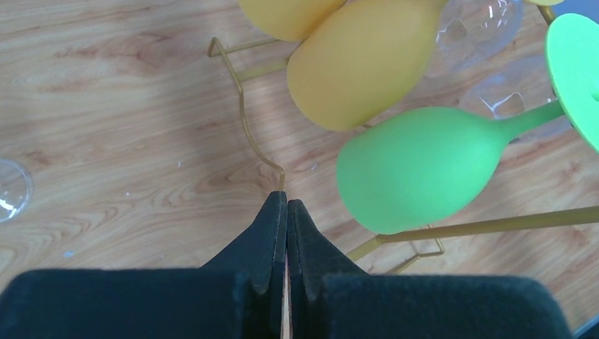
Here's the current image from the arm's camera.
(1) If I'm looking through this camera, how far away is the spot at column 279, row 107?
Solution: 503 mm
(2) Say how far the spot at column 431, row 98 is from the spot at column 279, row 107.
Solution: 233 mm
(3) What's the depth to the spot at column 431, row 98?
Solution: 580 mm
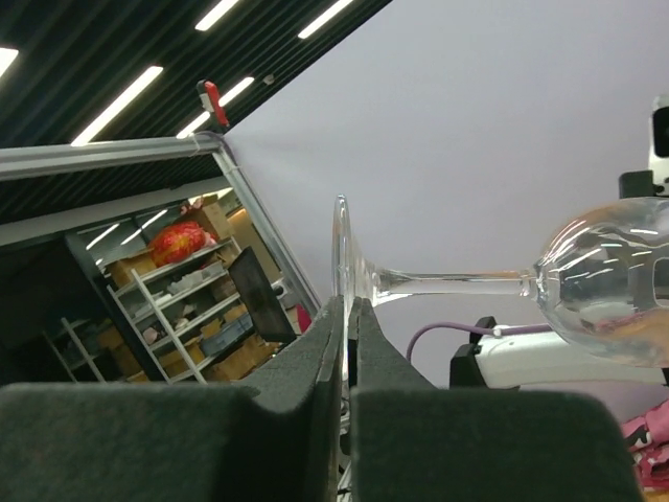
(4) If I'm looking through this camera, how far away is the spot at column 254, row 355?
Solution: 4742 mm
(5) Say how far the spot at column 201, row 369 is from the spot at column 582, row 113.
Solution: 4350 mm
(6) What's the depth to the spot at column 201, row 369?
Solution: 4470 mm
